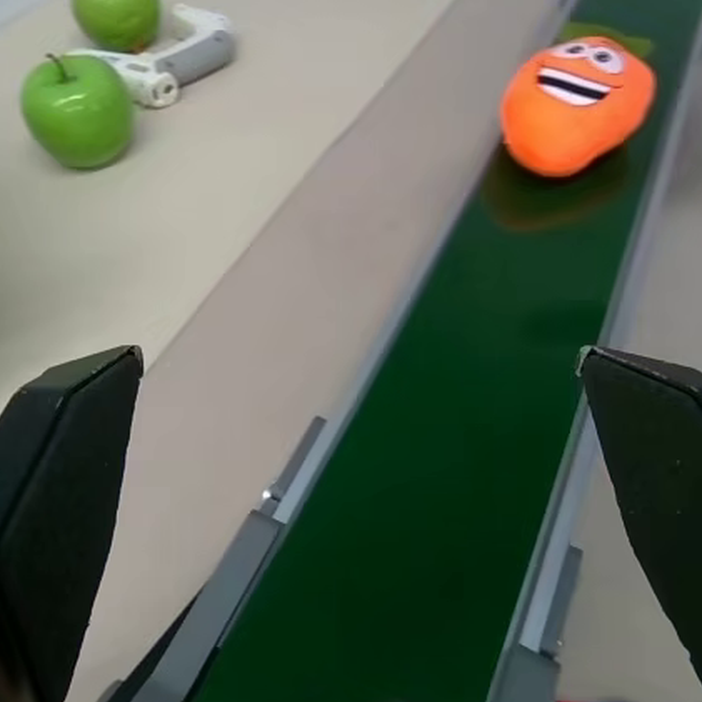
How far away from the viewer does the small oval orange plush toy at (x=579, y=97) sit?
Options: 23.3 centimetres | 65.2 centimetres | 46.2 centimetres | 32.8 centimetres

32.8 centimetres

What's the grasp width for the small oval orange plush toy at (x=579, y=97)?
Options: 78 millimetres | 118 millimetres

78 millimetres

